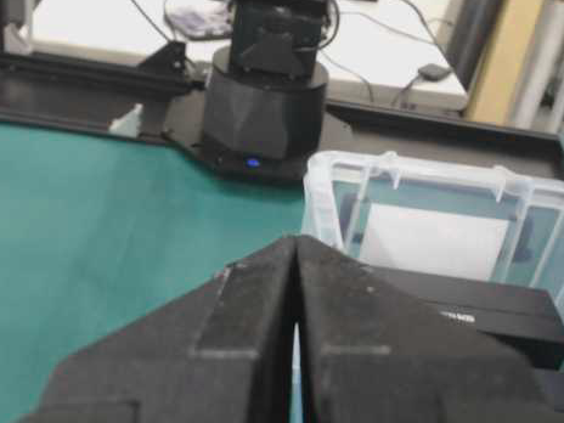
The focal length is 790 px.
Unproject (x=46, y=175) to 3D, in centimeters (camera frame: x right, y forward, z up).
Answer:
(-21.0, 70.9, 3.2)

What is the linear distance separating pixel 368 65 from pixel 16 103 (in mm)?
533

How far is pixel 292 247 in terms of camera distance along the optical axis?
14.9cm

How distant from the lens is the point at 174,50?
0.890 metres

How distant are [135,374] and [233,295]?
0.031 m

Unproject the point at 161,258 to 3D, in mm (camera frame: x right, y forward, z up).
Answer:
(-97, 632, -37)

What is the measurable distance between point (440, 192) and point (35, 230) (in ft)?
1.080

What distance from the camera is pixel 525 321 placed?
0.468 m

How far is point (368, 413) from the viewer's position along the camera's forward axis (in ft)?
0.261

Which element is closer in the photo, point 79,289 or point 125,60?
point 79,289

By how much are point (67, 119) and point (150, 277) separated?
0.811 ft

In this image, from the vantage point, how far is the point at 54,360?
526 millimetres

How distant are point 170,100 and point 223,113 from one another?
13.3 centimetres

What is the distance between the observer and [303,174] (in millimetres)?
740

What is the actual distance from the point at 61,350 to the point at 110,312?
4.8 centimetres

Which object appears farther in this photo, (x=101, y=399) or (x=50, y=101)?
(x=50, y=101)

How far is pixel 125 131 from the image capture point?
0.775 m

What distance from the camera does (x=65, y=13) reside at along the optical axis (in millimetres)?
1112

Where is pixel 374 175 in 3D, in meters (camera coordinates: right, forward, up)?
(0.059, 0.497, 0.023)

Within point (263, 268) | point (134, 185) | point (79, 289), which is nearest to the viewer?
point (263, 268)

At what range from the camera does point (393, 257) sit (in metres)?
0.528

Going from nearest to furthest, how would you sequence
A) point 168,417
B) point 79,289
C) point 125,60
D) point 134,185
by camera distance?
point 168,417, point 79,289, point 134,185, point 125,60

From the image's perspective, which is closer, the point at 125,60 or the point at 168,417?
the point at 168,417
